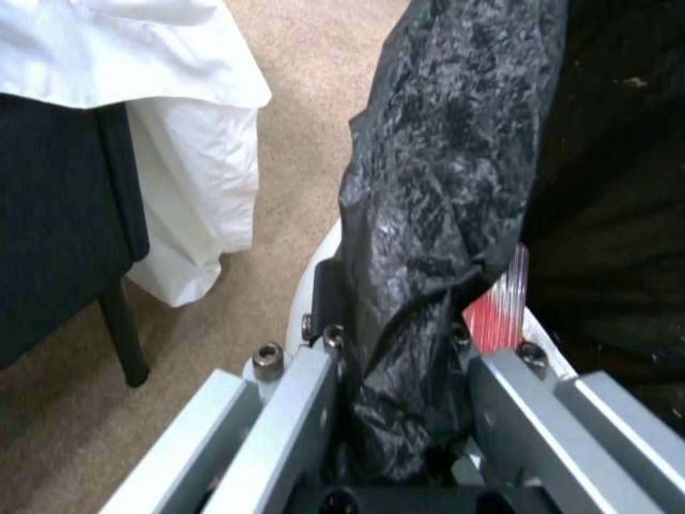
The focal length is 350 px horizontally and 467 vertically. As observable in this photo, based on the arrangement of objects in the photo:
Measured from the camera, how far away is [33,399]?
39.8 centimetres

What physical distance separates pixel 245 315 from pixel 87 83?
362 millimetres

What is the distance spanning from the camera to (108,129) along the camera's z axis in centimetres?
22.5

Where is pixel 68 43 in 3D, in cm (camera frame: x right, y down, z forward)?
(-13.2, -7.6, 16.7)

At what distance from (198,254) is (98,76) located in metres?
0.275

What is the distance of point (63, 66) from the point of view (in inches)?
6.74

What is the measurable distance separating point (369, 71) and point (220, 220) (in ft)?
2.338

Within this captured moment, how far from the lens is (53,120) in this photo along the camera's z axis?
0.195 metres

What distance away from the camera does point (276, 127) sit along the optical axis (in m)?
0.746

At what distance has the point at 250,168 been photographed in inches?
13.53

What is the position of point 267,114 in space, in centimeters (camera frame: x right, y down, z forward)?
(-16.3, -22.9, 75.7)

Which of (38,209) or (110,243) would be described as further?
(110,243)

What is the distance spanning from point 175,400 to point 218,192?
225 mm

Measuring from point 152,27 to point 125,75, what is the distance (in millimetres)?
26

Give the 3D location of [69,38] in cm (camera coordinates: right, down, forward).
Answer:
(-13.0, -7.8, 16.6)

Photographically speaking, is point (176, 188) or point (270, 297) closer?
point (176, 188)

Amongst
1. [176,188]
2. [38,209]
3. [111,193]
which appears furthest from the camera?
[176,188]

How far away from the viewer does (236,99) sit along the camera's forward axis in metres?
0.246

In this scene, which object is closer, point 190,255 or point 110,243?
point 110,243

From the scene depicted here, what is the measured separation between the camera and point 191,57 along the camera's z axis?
20.7cm

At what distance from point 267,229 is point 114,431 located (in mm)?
307

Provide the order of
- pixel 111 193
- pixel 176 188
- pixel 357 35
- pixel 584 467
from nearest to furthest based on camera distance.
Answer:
pixel 584 467 → pixel 111 193 → pixel 176 188 → pixel 357 35

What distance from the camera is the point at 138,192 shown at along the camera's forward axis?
27.2cm
